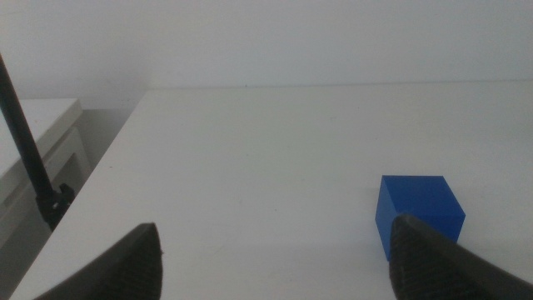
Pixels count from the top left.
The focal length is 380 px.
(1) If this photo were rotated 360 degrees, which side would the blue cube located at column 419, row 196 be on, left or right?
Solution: right
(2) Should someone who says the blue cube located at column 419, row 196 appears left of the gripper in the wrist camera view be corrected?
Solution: yes
